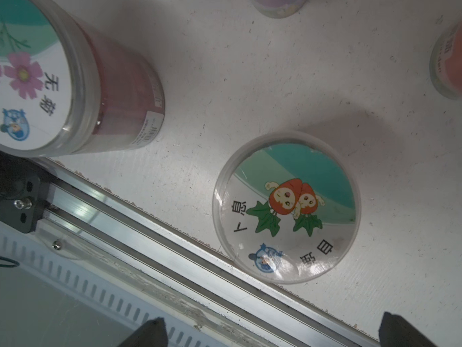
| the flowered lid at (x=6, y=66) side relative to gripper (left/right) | left |
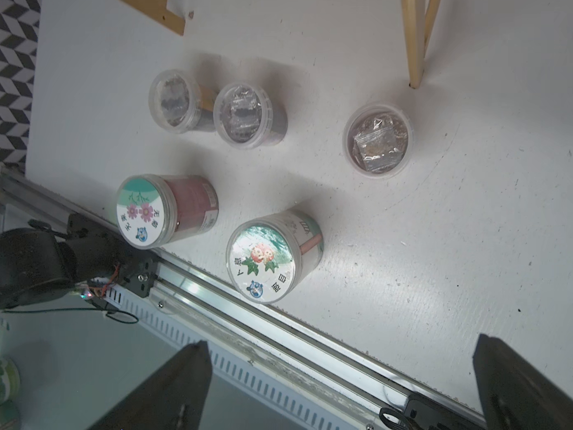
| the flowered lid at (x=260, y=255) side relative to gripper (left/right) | left |
